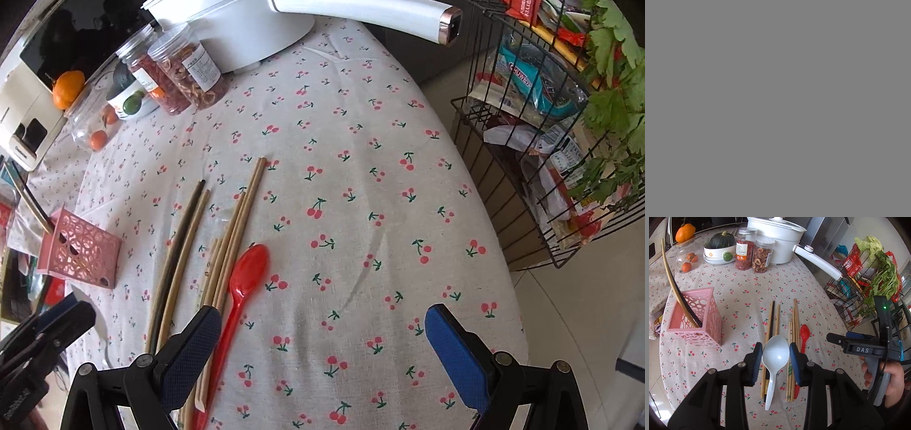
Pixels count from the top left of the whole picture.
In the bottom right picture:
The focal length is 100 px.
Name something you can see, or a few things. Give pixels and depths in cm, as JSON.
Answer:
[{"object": "white spoon", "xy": [775, 356], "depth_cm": 12.4}]

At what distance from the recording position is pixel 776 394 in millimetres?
164

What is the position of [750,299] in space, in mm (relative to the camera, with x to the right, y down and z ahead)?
(-68, -55, 257)

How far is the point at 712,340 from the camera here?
13.9 centimetres

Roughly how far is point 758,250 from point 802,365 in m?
0.300

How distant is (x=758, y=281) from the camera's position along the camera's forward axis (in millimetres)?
295

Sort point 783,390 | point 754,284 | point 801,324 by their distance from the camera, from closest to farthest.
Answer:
1. point 783,390
2. point 801,324
3. point 754,284

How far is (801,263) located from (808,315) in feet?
0.969

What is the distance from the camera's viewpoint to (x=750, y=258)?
279 millimetres

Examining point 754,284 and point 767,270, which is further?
point 767,270

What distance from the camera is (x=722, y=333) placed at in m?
0.198

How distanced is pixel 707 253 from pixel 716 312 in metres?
0.250

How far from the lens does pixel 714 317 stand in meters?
0.156

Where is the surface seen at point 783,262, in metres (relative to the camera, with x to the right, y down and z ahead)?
(0.031, -0.228, 0.356)

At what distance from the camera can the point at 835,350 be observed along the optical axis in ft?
0.806

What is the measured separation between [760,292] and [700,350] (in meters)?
0.217

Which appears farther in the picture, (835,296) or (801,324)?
(835,296)

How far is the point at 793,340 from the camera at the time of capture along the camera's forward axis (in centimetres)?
23.0
